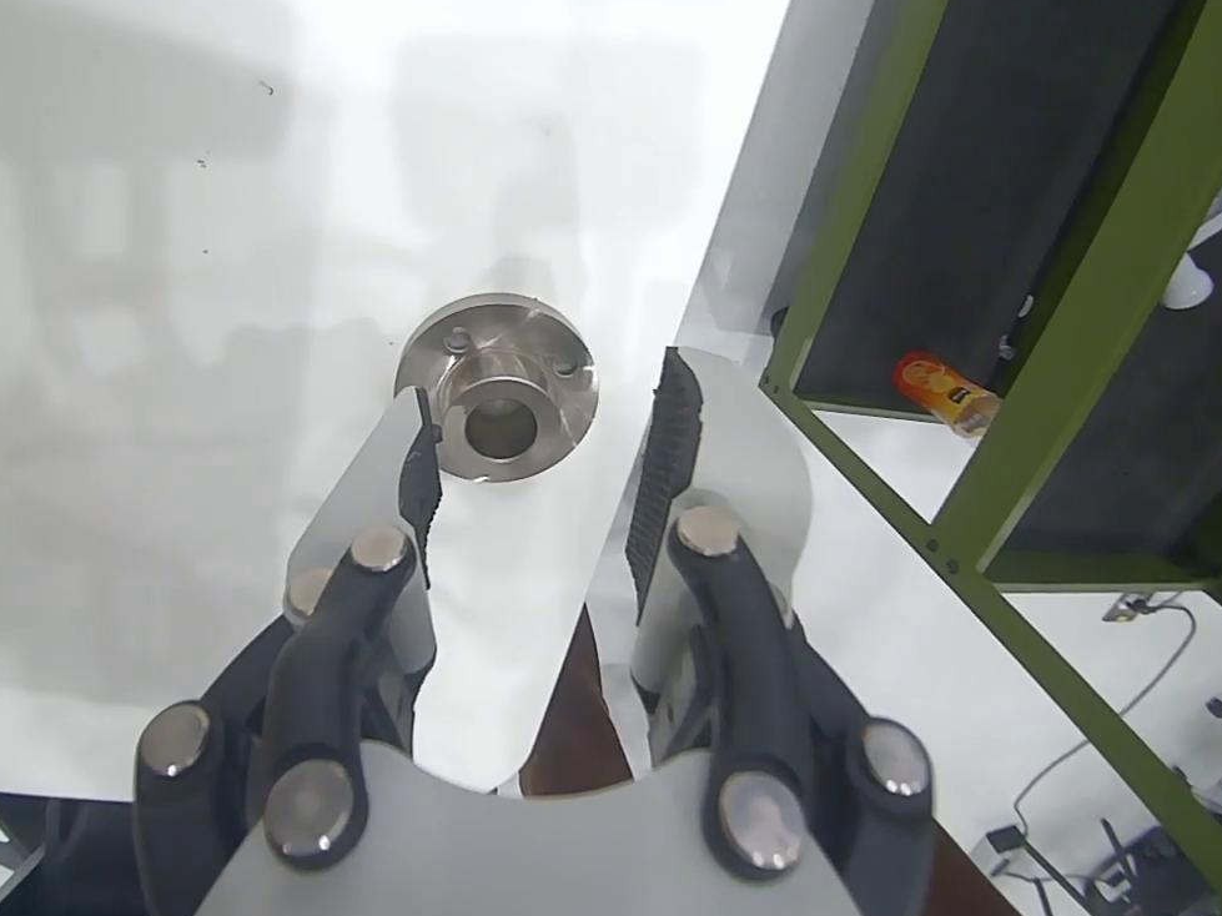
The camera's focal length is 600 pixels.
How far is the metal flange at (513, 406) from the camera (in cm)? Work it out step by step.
Physical size ≈ 5.0 cm
Edge pixels: (451, 303), (549, 465)
Size in the image = √((549 - 451)² + (465 - 303)²) = 189 px
Distance = focal length · physical size / size in the image = 600 · 5.0 / 189 = 15.9 cm
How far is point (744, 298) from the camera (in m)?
0.83
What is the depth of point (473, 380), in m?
0.15
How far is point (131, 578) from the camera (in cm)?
18.7
